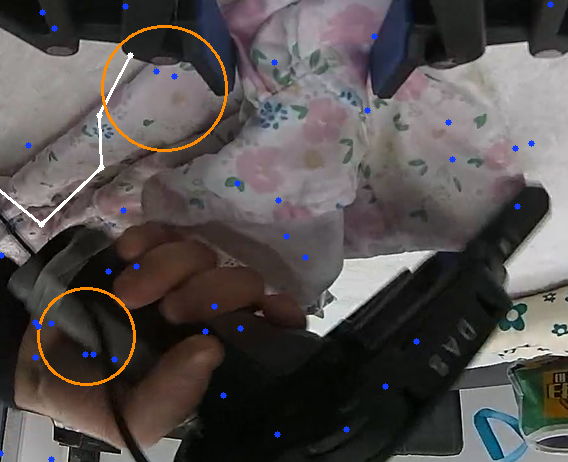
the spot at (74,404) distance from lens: 6.7 inches
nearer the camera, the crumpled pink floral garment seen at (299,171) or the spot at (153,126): The crumpled pink floral garment seen at (299,171)
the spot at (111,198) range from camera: 9.2 inches
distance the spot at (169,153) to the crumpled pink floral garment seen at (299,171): 2.8 inches
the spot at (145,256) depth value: 6.8 inches
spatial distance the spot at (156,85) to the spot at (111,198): 3.2 inches
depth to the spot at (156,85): 6.9 inches
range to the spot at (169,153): 8.2 inches
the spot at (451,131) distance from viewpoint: 6.8 inches
